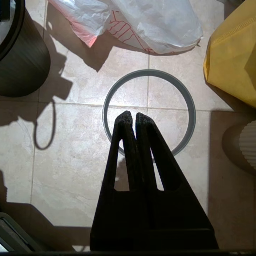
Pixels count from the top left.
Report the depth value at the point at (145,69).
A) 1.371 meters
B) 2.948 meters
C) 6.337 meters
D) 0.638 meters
D

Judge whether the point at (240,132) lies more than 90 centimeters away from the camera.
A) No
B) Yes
A

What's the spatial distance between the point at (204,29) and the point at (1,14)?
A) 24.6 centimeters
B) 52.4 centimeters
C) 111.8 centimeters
B

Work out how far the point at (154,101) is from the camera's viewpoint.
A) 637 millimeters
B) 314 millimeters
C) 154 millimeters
A

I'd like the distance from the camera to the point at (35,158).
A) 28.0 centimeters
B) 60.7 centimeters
B

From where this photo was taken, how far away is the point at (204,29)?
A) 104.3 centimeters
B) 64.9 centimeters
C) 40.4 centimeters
B

